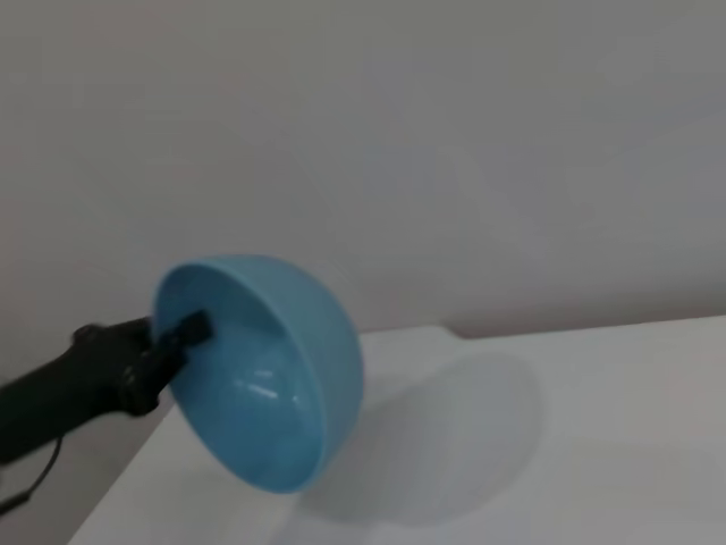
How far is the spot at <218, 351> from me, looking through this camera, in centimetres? I'd estimate 52.0 centimetres.
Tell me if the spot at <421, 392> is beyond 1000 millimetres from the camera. No.
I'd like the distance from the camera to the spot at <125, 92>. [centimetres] Around 57.7 centimetres.
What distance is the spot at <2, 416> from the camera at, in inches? It's roughly 16.1 inches from the lens.
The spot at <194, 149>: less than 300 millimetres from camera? No.
